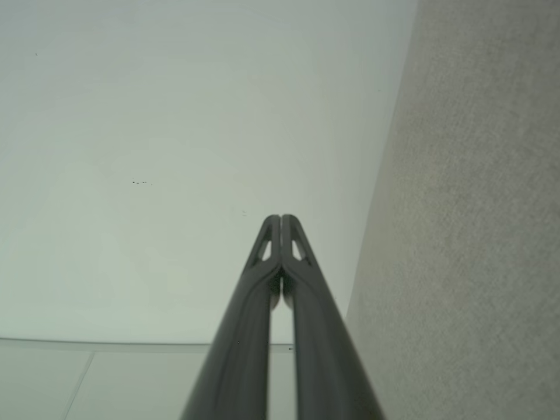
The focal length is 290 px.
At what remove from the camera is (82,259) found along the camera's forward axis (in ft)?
2.37

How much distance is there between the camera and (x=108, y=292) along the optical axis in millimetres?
784

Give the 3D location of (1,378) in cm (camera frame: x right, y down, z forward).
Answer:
(-78.6, 47.8, 75.4)

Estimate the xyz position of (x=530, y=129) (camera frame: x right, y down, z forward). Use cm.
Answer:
(13.5, -4.3, 14.9)

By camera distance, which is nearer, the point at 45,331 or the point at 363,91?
the point at 363,91

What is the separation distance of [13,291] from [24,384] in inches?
10.19

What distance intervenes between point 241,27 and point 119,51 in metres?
0.23

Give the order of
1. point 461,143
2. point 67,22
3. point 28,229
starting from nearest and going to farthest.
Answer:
point 461,143
point 67,22
point 28,229

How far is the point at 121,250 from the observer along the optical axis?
2.333 ft

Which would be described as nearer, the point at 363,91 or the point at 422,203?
the point at 422,203

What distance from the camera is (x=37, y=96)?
0.53 meters

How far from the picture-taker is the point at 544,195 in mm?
142

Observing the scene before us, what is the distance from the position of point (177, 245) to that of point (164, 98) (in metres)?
0.35

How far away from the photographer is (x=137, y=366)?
82.2 cm

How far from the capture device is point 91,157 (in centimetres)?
58.9

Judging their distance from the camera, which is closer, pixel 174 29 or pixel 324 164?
pixel 174 29

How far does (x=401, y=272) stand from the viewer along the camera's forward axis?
0.31m

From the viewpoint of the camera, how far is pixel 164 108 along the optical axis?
549 millimetres

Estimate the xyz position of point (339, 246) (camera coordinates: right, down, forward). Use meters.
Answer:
(0.147, 0.091, 0.711)

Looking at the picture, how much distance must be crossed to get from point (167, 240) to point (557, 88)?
2.334ft

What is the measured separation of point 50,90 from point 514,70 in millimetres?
693

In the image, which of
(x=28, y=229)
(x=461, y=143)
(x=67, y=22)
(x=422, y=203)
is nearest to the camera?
(x=461, y=143)

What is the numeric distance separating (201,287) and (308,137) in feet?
1.62
